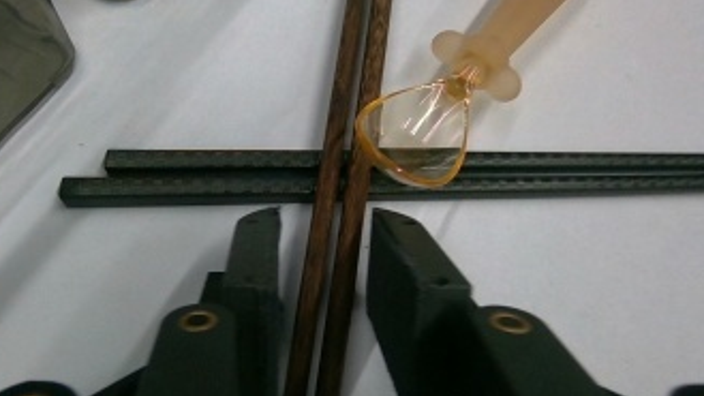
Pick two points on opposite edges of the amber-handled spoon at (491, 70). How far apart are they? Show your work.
Real size ≈ 2.6 cm
Opposite edges: (454, 33), (516, 95)
Size in pixels = √((516 − 454)² + (95 − 33)²) = 88 px
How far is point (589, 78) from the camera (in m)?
0.143
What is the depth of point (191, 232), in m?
0.117
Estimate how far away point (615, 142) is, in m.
0.135
